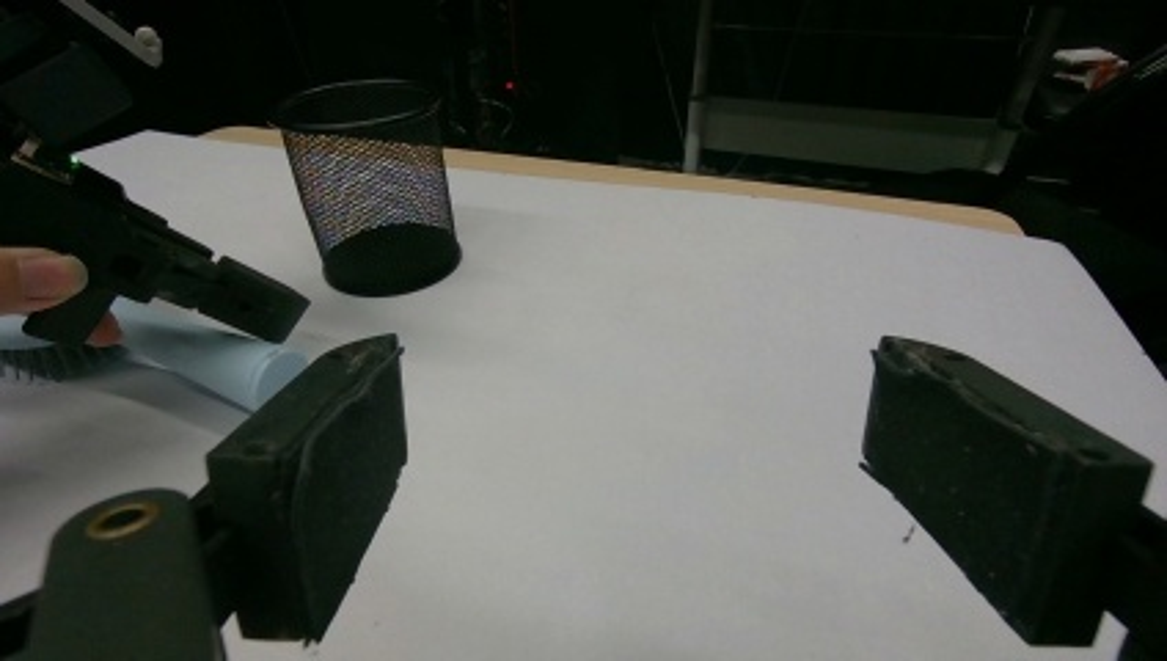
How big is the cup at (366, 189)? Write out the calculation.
True span ≈ 12.4 cm
Opposite edges: (352, 84), (380, 294)
Span in pixels = √((380 − 352)² + (294 − 84)²) = 212 px
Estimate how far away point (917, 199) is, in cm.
96.8
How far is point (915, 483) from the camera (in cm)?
8.7
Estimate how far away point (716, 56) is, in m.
1.653
